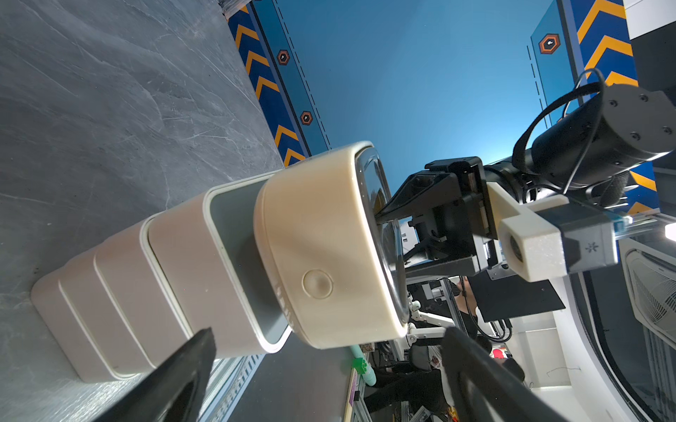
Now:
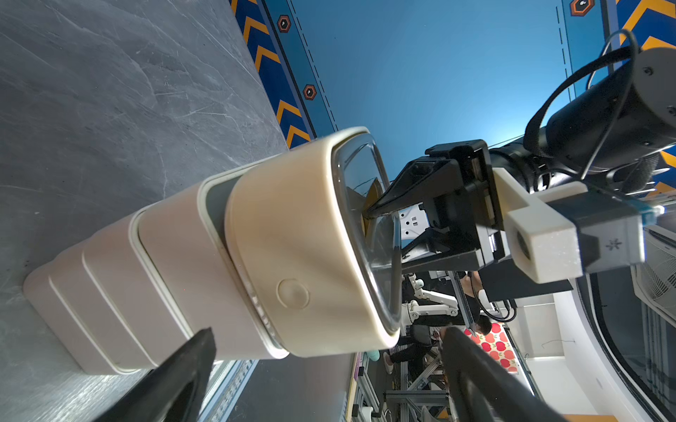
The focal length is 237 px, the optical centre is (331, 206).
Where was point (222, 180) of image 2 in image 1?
[228, 189]
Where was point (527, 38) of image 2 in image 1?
[504, 72]
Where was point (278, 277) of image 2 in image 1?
moved
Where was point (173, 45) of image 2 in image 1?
[181, 76]
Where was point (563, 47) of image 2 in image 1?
[536, 80]
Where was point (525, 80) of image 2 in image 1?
[504, 108]
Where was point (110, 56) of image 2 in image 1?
[124, 85]
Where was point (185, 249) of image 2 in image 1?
[189, 250]
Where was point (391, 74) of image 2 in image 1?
[382, 102]
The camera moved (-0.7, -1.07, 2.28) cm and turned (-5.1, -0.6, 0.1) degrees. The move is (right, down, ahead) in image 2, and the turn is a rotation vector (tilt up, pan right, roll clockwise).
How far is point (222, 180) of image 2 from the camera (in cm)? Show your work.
Same point in image 1: (228, 189)
Lens distortion: small
Corrected for the turn = (228, 189) rotated by (5.1, 0.6, -0.1) degrees = (230, 168)
Shift in y = 168 - 180 = -12 px
Pixels from centre = 168 - 206 = -38 px
Depth = (focal length * move down - pixels from centre * move ahead) / shift = (237 * (-1.07) - (-38) * 2.28) / (-12) = (-253.59 - (-86.64)) / (-12) = -166.95 / (-12) = 13.9 cm
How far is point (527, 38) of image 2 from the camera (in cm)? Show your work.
Same point in image 1: (504, 72)
Lens distortion: small, but non-square pixels can throw off triangulation
Depth by eye ≈ 57.6 cm
